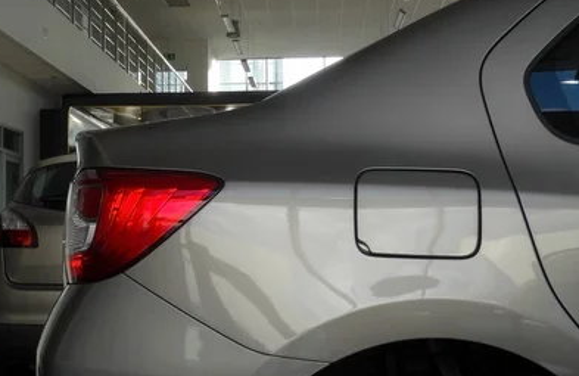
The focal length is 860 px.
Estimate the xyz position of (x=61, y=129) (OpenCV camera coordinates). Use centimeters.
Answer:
(-397, -102, 1485)

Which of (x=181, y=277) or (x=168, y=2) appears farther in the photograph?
(x=168, y=2)

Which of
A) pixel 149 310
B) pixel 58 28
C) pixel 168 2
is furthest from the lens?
pixel 168 2

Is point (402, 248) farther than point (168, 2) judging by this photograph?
No

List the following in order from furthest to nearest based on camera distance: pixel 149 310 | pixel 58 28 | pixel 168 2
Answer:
pixel 168 2 > pixel 58 28 > pixel 149 310

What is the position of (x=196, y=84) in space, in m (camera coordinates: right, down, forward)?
(-2.69, -2.99, 24.89)

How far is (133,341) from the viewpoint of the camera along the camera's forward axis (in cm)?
154

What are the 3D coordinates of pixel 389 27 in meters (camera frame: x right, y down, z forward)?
(2.52, -4.05, 21.77)

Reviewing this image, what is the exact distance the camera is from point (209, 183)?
1.61m

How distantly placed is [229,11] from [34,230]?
1702cm

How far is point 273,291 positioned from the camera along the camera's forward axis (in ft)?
5.08

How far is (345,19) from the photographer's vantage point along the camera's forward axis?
71.7 ft

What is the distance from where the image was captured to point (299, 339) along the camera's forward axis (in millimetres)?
1540

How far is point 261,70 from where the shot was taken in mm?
27639

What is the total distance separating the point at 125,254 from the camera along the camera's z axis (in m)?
1.58

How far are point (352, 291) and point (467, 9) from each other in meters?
0.64

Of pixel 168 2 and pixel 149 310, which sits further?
pixel 168 2

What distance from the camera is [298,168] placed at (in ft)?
5.32

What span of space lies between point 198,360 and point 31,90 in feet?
45.8

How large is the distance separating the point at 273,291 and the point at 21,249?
311 centimetres

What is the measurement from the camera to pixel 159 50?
24.8 metres

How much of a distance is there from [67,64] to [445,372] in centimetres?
1290

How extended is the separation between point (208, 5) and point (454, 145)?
63.6 ft
